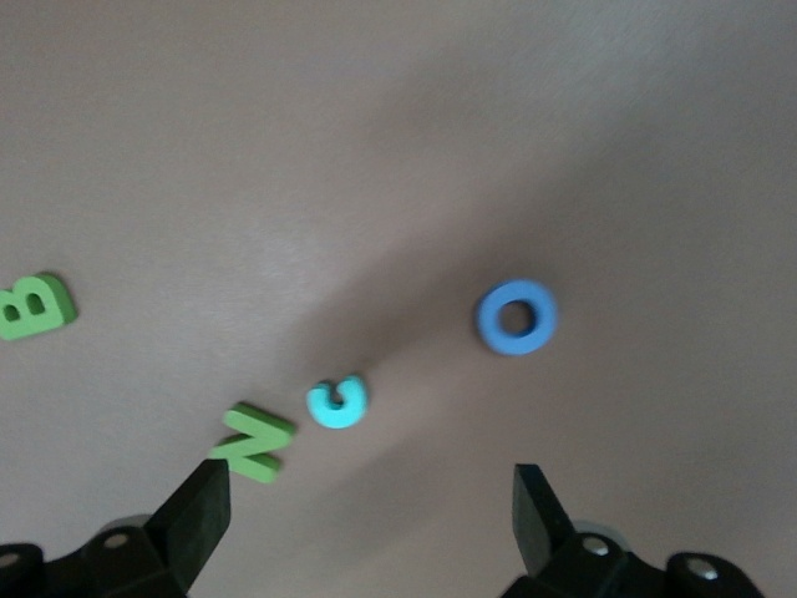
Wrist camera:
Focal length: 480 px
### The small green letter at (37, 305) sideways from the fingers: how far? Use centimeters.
15.4 cm to the left

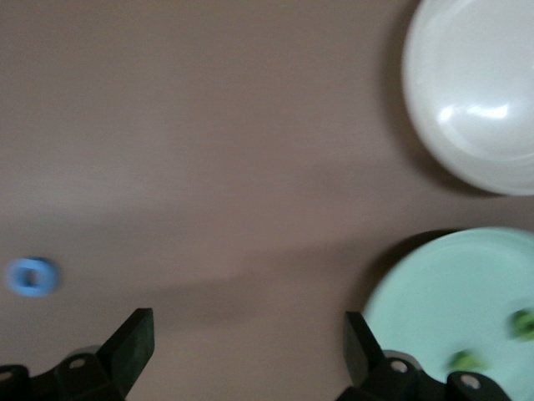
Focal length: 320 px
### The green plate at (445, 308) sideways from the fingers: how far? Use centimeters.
16.5 cm to the right

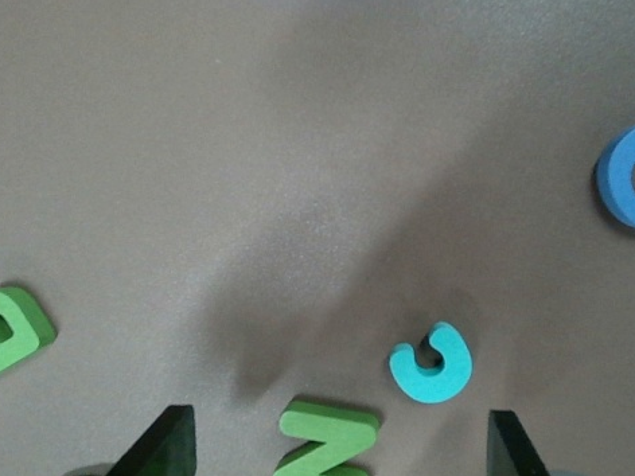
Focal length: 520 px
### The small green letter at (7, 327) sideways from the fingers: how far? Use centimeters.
11.2 cm to the left

